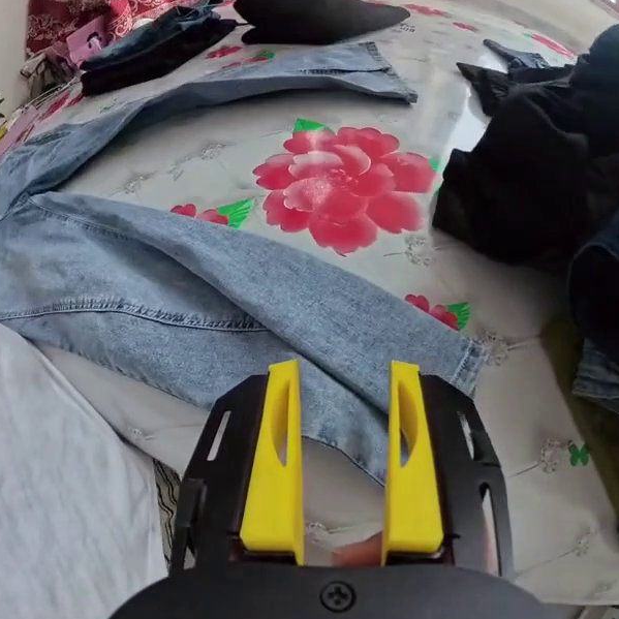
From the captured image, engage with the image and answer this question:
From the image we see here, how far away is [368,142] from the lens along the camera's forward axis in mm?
434

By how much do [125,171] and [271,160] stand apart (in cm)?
30.4

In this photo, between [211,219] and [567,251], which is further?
[211,219]

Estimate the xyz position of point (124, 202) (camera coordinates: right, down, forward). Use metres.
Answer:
(-0.322, -0.203, 0.448)

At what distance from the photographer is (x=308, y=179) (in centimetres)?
40.9

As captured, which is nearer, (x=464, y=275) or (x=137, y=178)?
(x=464, y=275)

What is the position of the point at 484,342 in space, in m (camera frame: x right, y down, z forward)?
(0.202, 0.031, 0.300)

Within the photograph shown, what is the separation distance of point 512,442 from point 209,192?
0.526m

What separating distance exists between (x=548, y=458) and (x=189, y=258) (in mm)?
493

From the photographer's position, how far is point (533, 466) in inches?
9.52

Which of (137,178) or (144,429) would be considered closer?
(144,429)

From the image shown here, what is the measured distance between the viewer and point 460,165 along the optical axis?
1.073 feet

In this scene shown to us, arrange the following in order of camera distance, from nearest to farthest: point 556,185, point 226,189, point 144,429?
point 556,185, point 144,429, point 226,189

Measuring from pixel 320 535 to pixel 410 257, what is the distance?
0.337 meters

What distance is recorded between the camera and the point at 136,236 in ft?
1.224

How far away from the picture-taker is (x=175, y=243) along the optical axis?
1.133 ft

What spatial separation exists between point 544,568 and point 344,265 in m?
0.471

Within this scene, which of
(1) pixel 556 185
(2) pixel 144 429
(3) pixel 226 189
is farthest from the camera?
(3) pixel 226 189

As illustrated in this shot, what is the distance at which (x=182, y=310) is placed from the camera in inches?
12.87

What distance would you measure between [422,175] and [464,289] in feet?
0.628

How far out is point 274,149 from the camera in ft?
1.455

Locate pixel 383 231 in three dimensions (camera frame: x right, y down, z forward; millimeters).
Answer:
(93, -101, 364)

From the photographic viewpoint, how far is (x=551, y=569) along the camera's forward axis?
185 millimetres
